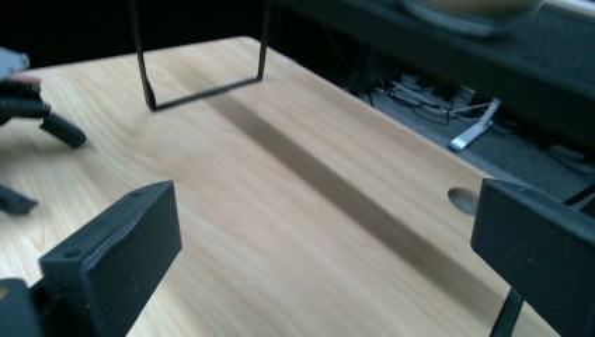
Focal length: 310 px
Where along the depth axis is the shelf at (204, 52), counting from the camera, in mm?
I'd estimate 444 mm.
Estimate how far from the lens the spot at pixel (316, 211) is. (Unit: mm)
Its depth is about 256 mm.
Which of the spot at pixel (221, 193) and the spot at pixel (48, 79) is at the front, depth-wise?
It looks like the spot at pixel (221, 193) is nearer.
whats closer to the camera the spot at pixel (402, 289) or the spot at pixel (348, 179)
That's the spot at pixel (402, 289).
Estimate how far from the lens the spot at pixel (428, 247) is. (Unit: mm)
251 mm from the camera.
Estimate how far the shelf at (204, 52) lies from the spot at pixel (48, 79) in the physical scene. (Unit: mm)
Roughly 193 mm.
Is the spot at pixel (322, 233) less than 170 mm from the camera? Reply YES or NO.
NO
